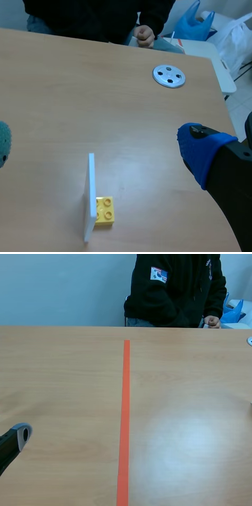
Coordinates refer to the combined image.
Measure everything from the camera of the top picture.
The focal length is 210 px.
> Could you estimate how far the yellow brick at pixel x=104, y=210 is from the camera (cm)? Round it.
Roughly 27 centimeters.
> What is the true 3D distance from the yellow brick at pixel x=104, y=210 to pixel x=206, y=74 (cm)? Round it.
Roughly 41 centimeters.
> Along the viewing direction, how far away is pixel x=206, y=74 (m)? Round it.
Roughly 0.52 meters.
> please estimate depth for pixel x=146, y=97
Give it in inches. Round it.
Roughly 17 inches.
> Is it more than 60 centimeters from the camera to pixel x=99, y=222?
No.
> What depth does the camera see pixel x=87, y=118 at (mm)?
Roughly 380 millimeters.
